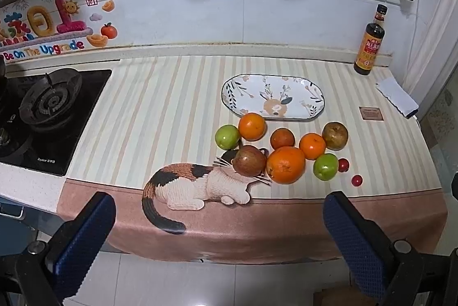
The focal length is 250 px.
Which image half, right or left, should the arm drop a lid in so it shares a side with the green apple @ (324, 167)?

right

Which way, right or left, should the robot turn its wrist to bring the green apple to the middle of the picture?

right

